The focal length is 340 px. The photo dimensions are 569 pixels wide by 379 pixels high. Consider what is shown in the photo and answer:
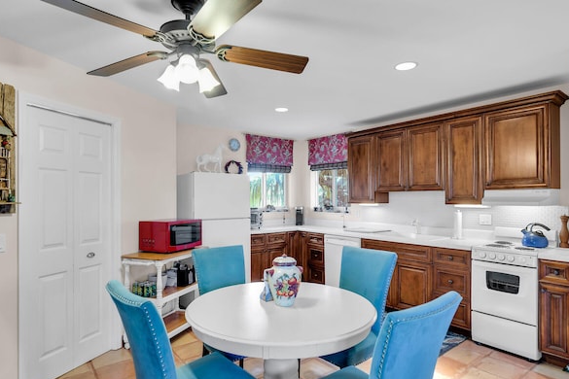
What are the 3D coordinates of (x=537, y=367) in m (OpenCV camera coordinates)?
(2.00, 1.41, 2.66)

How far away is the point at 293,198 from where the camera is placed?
581 cm

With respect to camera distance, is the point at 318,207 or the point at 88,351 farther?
the point at 318,207

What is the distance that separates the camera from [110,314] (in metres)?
2.92

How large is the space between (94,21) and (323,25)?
4.31ft

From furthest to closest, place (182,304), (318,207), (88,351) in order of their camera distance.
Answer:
(318,207), (182,304), (88,351)

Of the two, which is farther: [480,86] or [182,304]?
[182,304]

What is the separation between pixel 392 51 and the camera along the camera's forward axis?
233cm

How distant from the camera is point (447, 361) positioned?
9.06 ft

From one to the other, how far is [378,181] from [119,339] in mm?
3285

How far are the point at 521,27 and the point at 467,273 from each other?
210 centimetres

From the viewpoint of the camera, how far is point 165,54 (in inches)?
67.5

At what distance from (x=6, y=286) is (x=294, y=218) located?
4.16 m

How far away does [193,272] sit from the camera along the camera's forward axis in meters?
3.45

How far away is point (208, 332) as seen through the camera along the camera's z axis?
1.48m

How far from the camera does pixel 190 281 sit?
3.39m

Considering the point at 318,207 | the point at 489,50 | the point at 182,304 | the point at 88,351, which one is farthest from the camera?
the point at 318,207

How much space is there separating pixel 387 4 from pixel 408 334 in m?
1.60

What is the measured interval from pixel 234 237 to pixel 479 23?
121 inches

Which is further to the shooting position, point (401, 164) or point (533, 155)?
point (401, 164)

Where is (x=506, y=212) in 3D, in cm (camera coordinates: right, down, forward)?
(222, 23, 339)

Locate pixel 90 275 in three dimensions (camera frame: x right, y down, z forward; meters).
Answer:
(-1.62, 0.72, 2.79)

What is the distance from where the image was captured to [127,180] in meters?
3.07
